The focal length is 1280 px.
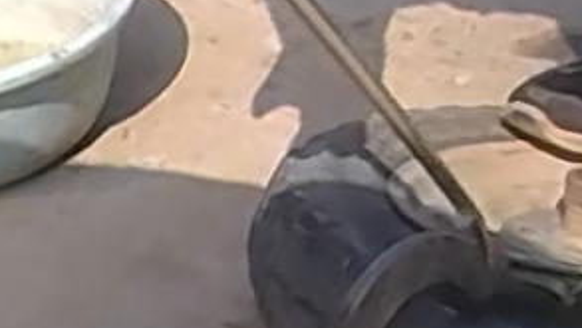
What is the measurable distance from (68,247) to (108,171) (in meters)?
0.108

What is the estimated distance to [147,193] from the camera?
103.8 centimetres

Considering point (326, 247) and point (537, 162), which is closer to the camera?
point (326, 247)

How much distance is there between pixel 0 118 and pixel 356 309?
19.13 inches

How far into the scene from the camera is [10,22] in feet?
4.009

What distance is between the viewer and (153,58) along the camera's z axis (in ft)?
3.949

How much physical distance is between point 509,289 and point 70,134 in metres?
0.506

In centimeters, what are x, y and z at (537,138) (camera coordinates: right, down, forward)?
(16.5, -1.8, 86.9)

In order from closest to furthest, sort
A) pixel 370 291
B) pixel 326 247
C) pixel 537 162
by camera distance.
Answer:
1. pixel 370 291
2. pixel 326 247
3. pixel 537 162

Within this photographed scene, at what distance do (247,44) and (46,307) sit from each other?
394mm

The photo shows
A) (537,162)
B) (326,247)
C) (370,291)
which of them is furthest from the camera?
(537,162)

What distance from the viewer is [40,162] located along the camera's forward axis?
3.431 feet

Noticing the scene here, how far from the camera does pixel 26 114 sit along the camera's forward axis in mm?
981

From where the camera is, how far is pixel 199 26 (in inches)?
50.75

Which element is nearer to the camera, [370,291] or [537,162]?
[370,291]

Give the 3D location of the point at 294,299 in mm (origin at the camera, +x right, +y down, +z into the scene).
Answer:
(2, 72, 688)

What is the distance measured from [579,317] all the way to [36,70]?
1.610ft

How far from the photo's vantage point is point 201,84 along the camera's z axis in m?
1.169

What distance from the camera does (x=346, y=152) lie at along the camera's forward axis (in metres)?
0.824

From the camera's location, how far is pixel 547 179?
891 millimetres

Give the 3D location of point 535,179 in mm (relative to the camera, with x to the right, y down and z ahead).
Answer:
(169, 11, 894)

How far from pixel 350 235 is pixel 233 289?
25.6 centimetres
